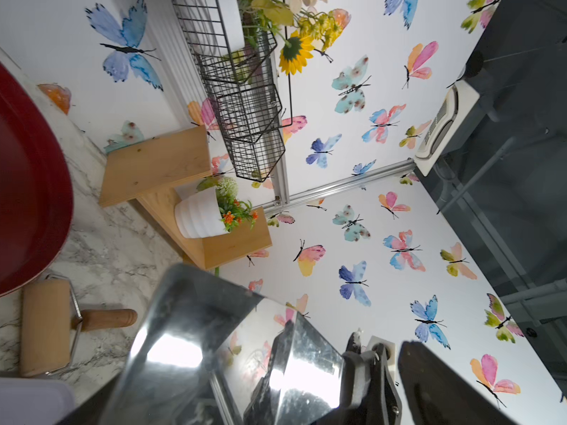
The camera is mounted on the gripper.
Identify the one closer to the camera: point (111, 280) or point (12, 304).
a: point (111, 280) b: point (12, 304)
b: point (12, 304)
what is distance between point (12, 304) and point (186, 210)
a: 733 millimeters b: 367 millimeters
b: 367 millimeters
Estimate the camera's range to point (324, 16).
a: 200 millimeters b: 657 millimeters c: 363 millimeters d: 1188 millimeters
c: 363 millimeters
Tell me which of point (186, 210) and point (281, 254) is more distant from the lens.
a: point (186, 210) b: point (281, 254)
b: point (281, 254)
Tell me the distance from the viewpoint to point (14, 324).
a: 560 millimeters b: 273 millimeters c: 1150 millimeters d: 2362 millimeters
b: 273 millimeters
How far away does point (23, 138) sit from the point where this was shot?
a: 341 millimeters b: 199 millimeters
a: 341 millimeters
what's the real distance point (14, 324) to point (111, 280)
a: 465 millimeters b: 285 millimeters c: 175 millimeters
c: 175 millimeters
